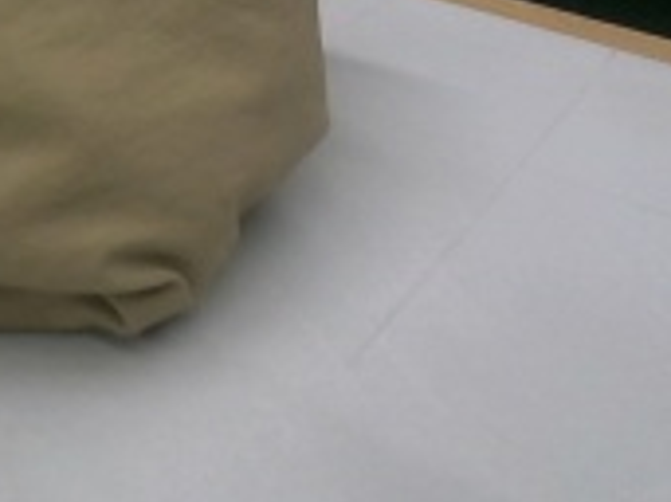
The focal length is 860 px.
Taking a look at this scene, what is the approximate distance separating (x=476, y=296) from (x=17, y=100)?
5.45 inches

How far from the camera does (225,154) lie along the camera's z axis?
0.212 meters

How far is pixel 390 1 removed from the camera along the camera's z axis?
45.8cm

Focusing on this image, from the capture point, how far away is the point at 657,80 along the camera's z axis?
1.339 ft

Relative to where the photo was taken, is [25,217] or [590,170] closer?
[25,217]

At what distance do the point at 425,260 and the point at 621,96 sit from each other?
0.569 feet

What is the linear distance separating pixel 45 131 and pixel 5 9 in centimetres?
3.2

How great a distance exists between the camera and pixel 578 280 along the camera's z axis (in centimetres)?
26.6

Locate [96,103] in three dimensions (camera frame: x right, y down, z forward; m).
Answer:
(-0.057, -0.035, 0.196)

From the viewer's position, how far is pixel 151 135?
0.200 metres

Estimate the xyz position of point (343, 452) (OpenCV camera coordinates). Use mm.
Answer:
(1, 46, 200)

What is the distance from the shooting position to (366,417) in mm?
209

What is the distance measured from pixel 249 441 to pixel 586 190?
172mm

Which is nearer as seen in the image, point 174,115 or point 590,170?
point 174,115

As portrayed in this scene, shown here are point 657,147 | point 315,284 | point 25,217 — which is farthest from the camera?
point 657,147

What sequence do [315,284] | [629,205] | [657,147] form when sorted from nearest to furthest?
1. [315,284]
2. [629,205]
3. [657,147]

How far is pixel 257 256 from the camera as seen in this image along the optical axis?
25.5 cm

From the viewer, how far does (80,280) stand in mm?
197

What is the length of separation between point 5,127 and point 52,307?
0.047 metres

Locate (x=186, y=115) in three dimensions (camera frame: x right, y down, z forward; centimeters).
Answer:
(-3.7, -3.3, 20.6)

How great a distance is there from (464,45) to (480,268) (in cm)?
18.6

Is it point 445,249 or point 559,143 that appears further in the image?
point 559,143

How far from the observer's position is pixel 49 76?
0.637 ft
